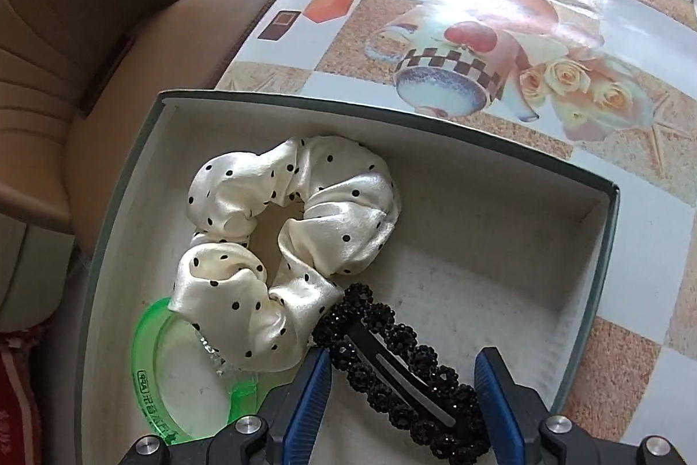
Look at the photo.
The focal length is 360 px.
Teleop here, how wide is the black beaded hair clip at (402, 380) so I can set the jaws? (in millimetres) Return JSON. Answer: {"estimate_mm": 29}
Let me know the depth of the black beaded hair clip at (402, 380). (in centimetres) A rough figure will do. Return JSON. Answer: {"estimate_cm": 12}
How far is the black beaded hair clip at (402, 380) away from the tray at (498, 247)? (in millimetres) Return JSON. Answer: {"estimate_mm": 59}
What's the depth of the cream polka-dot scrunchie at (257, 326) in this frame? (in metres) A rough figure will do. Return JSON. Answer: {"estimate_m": 0.11}
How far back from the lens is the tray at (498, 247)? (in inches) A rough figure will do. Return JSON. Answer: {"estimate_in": 5}
